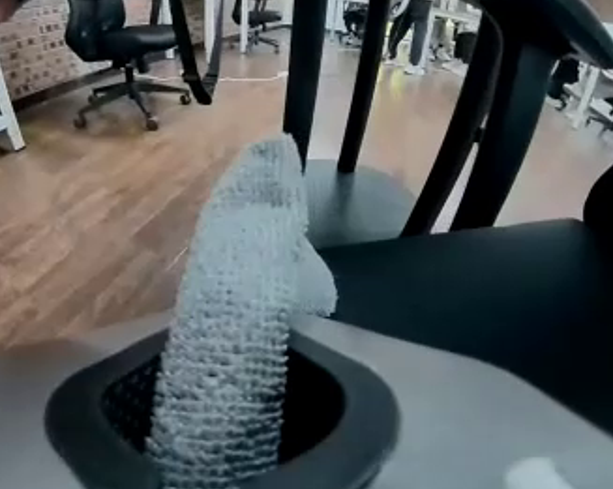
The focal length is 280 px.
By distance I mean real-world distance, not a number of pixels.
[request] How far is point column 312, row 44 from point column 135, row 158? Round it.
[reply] I get 86 cm.
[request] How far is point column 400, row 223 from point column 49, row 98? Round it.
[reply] I get 221 cm.
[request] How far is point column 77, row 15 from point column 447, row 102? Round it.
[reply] I get 265 cm.
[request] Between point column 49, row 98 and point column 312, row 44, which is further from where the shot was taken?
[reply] I'd go with point column 49, row 98.
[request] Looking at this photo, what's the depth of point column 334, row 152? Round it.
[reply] The depth is 127 cm.
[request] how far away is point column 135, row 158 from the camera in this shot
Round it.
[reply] 96 cm.
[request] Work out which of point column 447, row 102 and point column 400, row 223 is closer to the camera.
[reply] Point column 400, row 223 is the nearer one.
